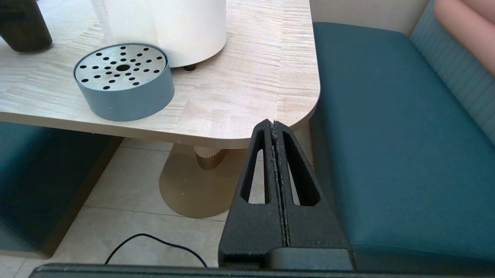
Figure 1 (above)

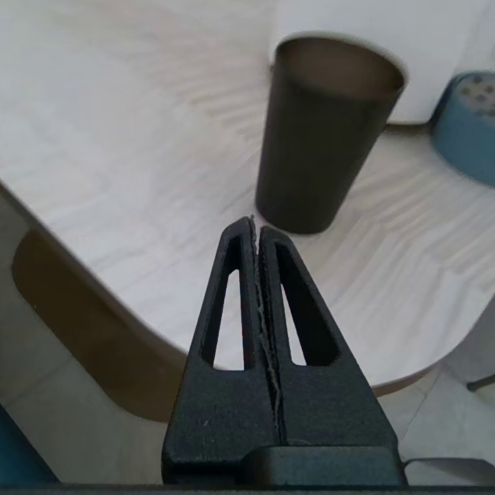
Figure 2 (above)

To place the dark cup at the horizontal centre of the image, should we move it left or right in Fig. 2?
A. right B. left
B
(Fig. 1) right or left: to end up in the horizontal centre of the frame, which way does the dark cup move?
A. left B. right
B
